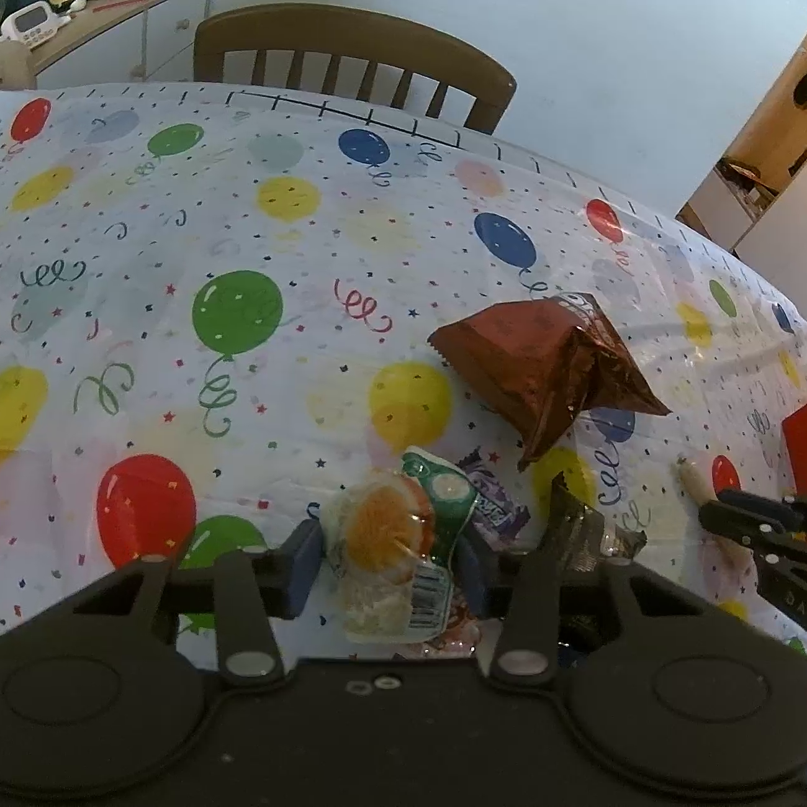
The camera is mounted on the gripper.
[request] Keeping the red-brown snack packet at [548, 360] where it is, which way must the green packet at [393, 527] be moved to reach it, right or left?
[reply] right
[request] In the robot's view, is the green packet at [393, 527] wider than 0.61 inches? (Y/N)
[reply] Y
[request] If the green packet at [393, 527] were slid to the red-brown snack packet at [548, 360], which way would it move in the image, down or up?
[reply] up
